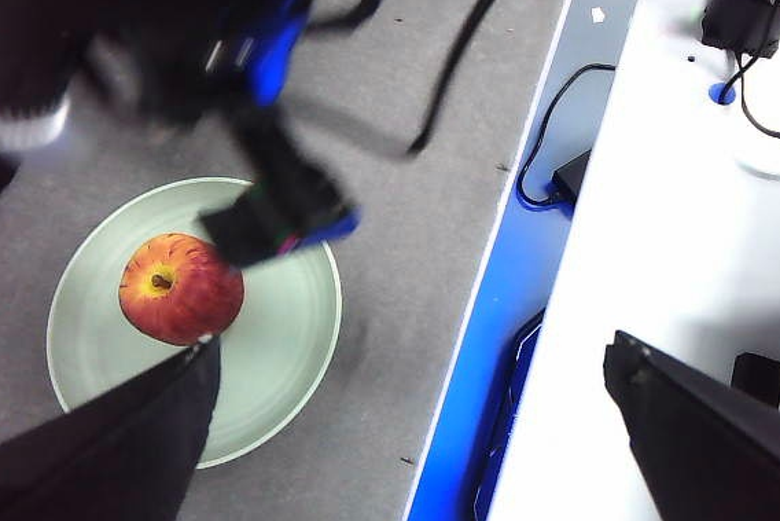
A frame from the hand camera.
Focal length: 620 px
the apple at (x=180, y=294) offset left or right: left: 13.9 cm
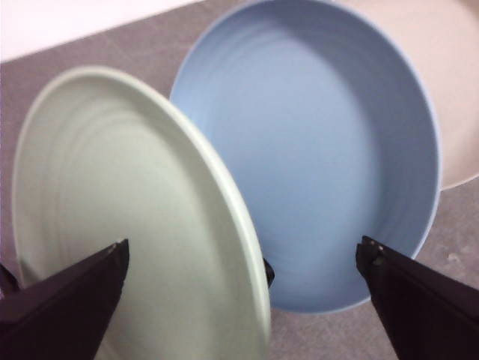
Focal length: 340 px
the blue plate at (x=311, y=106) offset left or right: right: 4.4 cm
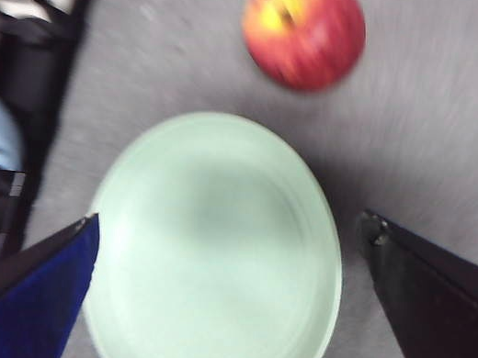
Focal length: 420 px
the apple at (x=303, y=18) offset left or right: right: 4.3 cm
